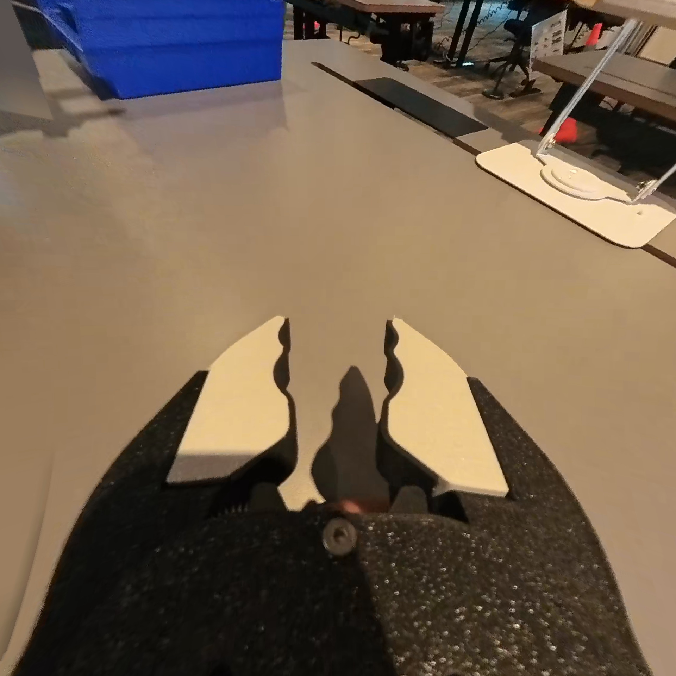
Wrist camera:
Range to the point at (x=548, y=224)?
Approximately 32.5cm.
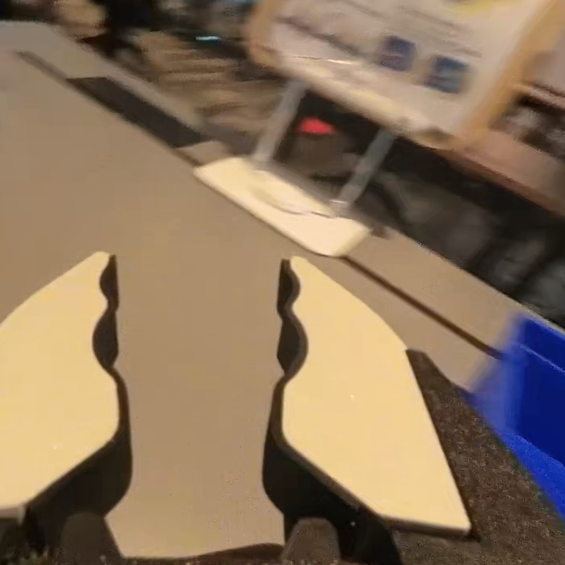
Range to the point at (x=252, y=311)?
Approximately 44.3cm.
